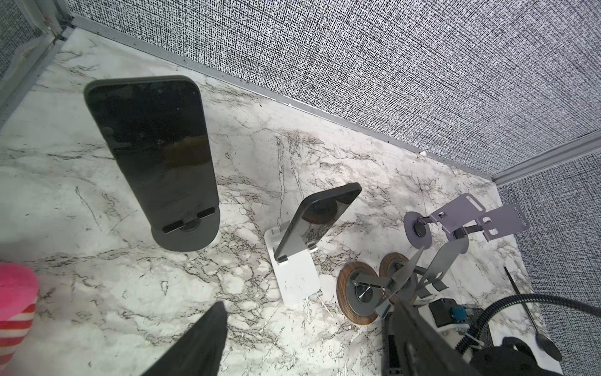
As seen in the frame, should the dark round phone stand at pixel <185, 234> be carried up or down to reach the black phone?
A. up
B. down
A. up
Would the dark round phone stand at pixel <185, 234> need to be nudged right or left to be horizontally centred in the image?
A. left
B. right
B. right
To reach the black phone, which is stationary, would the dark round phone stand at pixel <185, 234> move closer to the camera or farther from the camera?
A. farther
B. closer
B. closer
